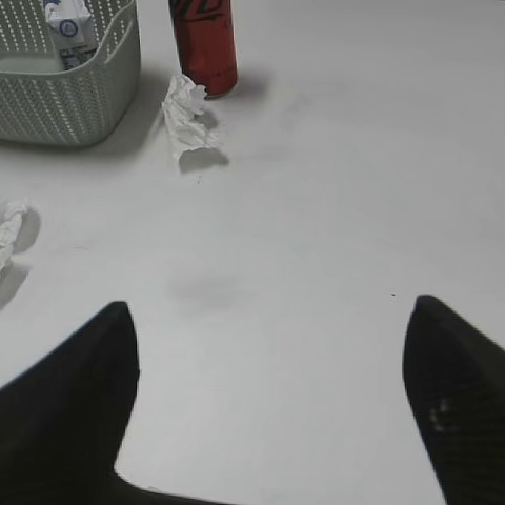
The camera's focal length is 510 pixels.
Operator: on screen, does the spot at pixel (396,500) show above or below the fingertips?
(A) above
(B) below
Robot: B
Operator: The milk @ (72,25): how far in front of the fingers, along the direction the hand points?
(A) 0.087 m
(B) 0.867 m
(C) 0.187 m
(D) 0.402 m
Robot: D
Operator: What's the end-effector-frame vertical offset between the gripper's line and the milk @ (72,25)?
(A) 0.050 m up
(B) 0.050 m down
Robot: A
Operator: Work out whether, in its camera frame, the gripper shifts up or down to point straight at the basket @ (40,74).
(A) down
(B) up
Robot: B
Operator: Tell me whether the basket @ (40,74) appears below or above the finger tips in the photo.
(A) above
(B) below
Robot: A
